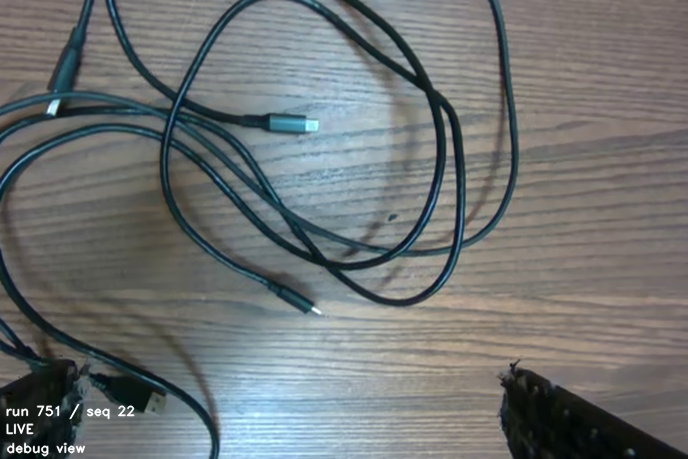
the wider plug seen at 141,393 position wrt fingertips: Left 9.7 cm / down 13.4 cm / forward 12.6 cm.
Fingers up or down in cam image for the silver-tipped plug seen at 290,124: Up.
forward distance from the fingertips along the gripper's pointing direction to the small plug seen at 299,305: 15.2 cm.
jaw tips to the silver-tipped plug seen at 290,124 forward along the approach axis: 17.9 cm.
